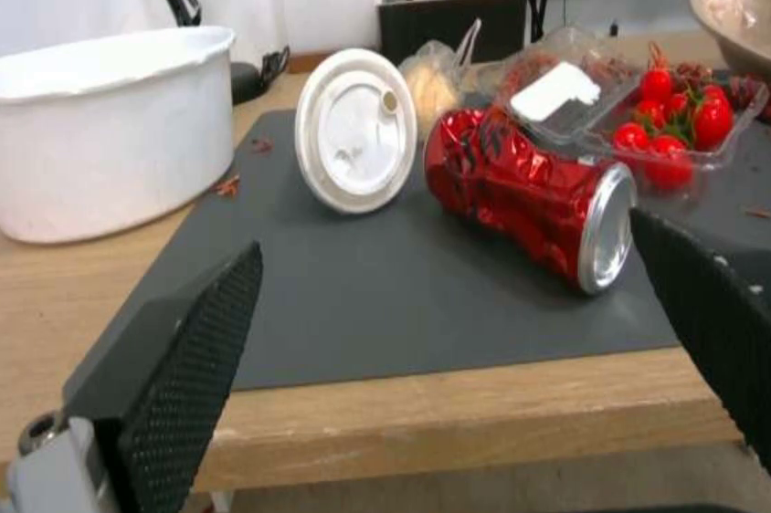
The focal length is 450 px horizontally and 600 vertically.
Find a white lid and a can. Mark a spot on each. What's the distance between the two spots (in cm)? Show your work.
White lid: pixel (356, 126), depth ≈ 31.6 cm
Can: pixel (563, 206), depth ≈ 22.9 cm
Offset in the image plane ≈ 12.2 cm
Depth offset = 31.6 - 22.9 = 8.7 cm
Distance = √(offset in the image plane² + depth offset²) = √(12.2² + 8.7²) = 15.0 cm
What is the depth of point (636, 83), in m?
0.41
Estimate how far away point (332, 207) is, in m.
0.33
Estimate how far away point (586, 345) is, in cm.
21.7
